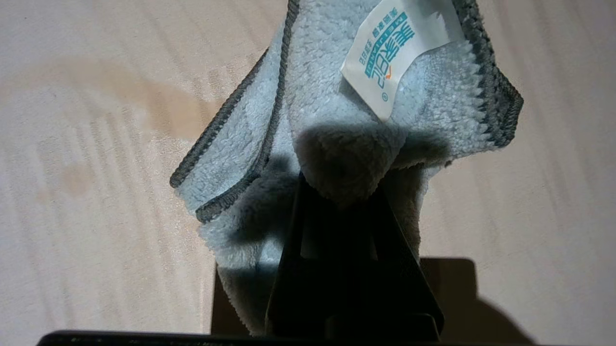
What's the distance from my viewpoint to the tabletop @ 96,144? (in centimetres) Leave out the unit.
13.6

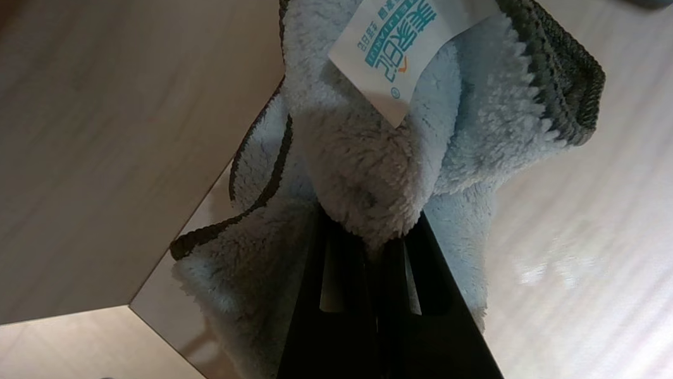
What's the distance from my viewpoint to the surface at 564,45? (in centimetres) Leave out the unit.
11.5

